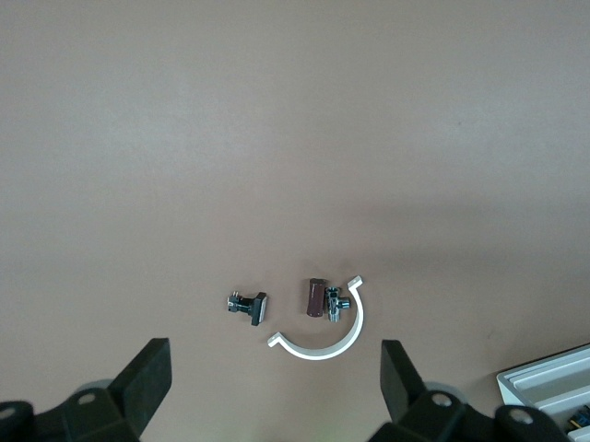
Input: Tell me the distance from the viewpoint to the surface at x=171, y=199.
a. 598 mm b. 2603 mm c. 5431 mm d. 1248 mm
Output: a
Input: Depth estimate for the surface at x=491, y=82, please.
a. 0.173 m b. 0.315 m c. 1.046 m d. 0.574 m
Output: d
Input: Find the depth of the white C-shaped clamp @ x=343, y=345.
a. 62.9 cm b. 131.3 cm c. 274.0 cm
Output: a
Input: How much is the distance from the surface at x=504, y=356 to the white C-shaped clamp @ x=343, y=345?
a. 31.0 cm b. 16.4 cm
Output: a
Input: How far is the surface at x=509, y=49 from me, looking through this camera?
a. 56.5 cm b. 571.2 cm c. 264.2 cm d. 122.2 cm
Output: a
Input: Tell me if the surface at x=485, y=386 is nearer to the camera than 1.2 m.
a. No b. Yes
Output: b
